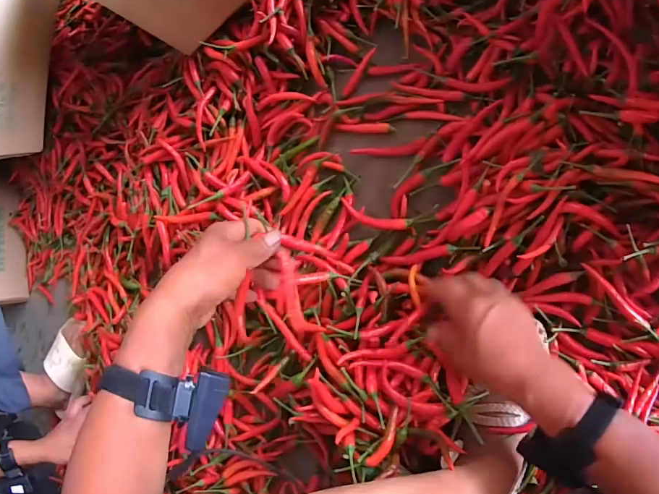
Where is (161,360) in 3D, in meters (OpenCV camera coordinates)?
(-0.130, 0.083, 0.314)

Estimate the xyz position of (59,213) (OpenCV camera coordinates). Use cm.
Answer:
(-52.1, -7.4, 73.8)

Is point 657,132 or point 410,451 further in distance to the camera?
point 410,451

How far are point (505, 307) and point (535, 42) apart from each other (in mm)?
269

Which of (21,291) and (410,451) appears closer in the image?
(410,451)

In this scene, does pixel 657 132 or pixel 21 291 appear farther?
pixel 21 291

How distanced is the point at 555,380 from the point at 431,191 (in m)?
0.266

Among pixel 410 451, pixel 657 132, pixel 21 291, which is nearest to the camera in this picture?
pixel 657 132

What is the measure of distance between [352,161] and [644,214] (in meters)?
0.337

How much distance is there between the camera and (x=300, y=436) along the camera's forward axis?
52.4 cm

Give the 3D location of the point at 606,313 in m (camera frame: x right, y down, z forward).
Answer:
(0.284, 0.065, 0.391)

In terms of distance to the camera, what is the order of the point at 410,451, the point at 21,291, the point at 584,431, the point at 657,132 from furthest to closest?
the point at 21,291 > the point at 410,451 > the point at 657,132 > the point at 584,431

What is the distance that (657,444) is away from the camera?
0.232m

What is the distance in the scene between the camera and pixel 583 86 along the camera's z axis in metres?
0.377

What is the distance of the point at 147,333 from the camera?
0.305 meters

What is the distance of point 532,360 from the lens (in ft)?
1.024

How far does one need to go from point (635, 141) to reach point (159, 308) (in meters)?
0.429

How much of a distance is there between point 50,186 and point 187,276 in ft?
2.035

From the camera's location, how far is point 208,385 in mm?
339

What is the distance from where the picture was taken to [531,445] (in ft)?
1.080

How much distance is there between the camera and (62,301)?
79.0cm

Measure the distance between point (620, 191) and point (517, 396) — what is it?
23.2cm

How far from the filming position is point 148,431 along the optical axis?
0.961 feet
